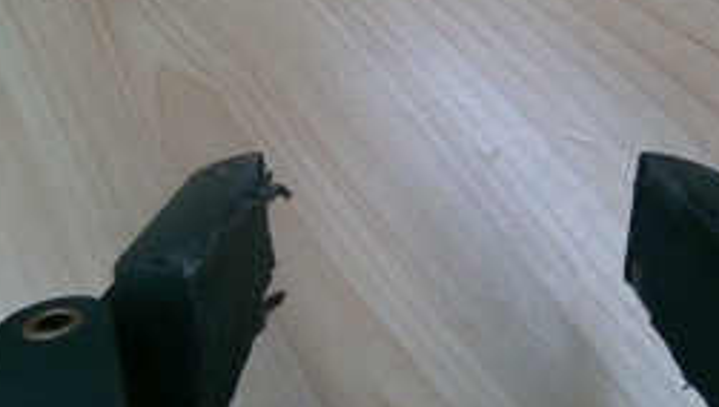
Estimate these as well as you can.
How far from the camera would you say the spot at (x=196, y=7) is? 21.0cm or so.
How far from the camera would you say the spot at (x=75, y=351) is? 6.5cm or so.
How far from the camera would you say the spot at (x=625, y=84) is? 16.3cm or so.
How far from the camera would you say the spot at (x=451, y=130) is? 17.0cm or so.
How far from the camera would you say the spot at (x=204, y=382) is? 7.2cm or so.
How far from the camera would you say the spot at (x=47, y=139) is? 20.3cm or so.
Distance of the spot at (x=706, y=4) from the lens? Roughly 16.6cm from the viewpoint.
